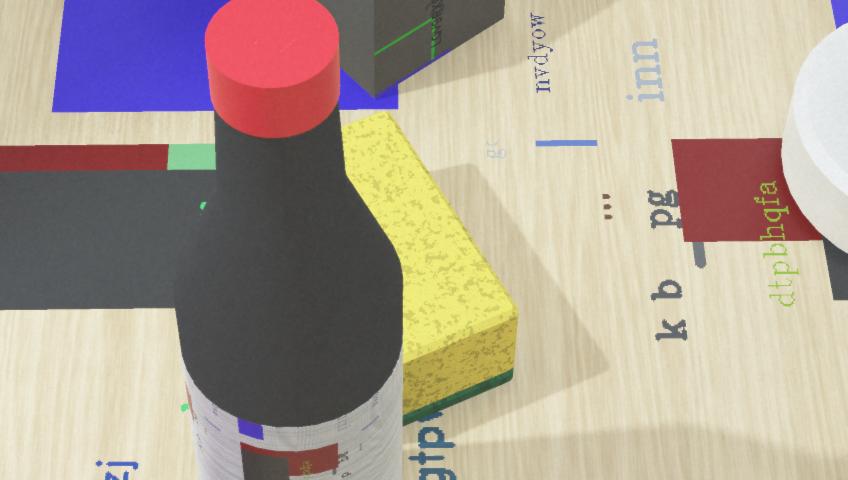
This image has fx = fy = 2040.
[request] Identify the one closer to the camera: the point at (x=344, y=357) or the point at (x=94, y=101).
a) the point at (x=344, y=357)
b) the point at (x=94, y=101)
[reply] a)
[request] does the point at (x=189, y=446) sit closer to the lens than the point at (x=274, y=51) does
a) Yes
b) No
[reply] b)
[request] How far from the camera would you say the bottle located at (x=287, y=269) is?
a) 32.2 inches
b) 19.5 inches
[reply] b)
